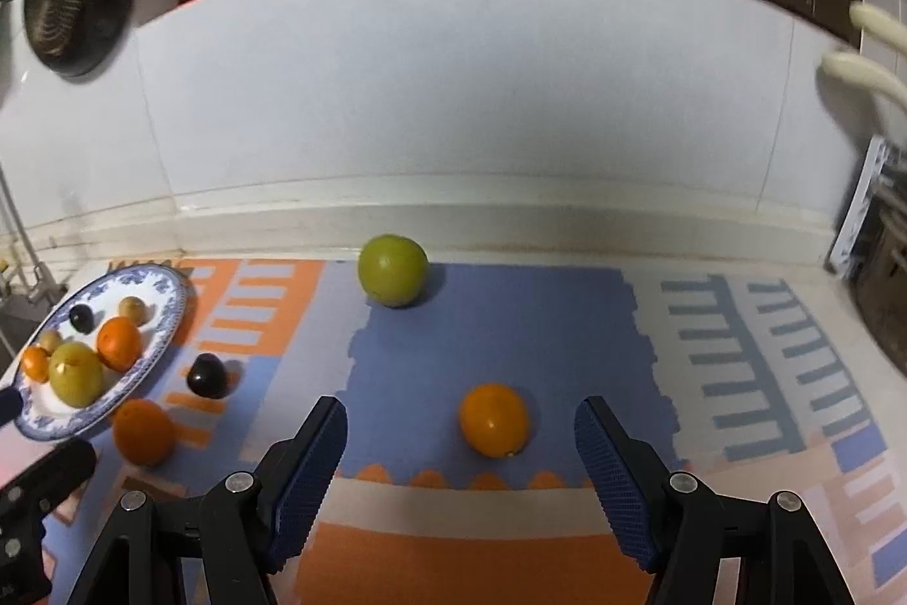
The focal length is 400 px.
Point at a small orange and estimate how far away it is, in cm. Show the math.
Position in the image: (493, 420)
Opposite edges: (460, 429), (529, 412)
Apparent span = √((529 − 460)² + (429 − 412)²) = 71 px
Actual span ≈ 3.4 cm
Depth = focal length × actual span ÷ apparent span = 400 × 3.4 ÷ 71 = 19.2 cm
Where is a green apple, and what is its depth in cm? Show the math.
Position in the image: (391, 271)
Opposite edges: (393, 234), (393, 308)
Apparent span = 308 − 234 = 74 px
Actual span ≈ 4.9 cm
Depth = focal length × actual span ÷ apparent span = 400 × 4.9 ÷ 74 = 26.5 cm
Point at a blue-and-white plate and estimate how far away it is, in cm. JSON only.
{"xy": [169, 328], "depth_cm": 24.4}
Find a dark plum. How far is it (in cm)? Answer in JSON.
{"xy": [207, 376], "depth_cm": 20.2}
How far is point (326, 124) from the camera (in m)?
0.289
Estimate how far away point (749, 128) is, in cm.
25.9
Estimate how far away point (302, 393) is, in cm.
21.9
